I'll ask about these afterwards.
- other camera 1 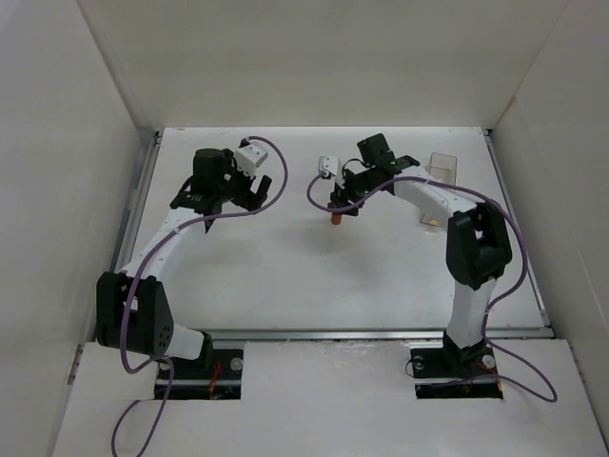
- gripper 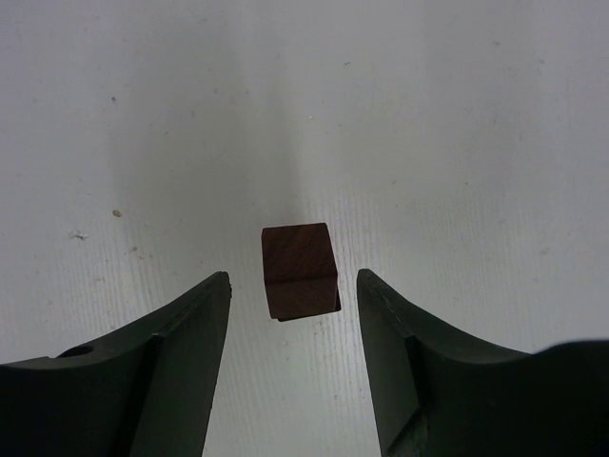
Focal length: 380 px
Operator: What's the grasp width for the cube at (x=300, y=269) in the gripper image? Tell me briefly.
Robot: Probably around 3.0 cm.
